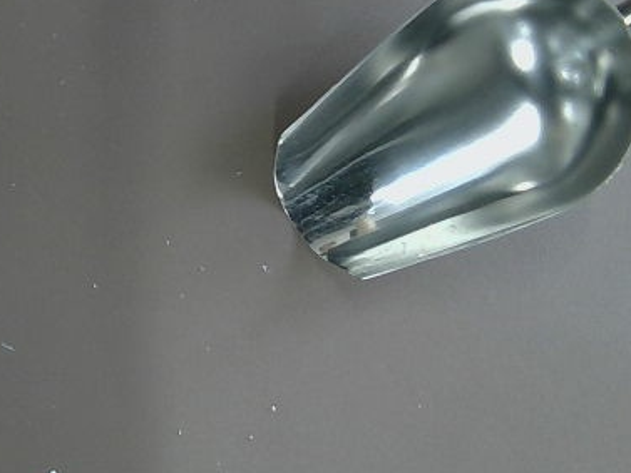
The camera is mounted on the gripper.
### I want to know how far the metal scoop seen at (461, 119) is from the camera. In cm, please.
31.8 centimetres

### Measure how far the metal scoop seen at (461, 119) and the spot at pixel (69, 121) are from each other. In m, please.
0.165 metres

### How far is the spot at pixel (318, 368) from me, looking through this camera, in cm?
34.6 centimetres

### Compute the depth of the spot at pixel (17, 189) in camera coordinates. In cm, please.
32.7 centimetres

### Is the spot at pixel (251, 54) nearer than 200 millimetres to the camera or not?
no

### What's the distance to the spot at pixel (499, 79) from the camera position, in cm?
31.7 centimetres

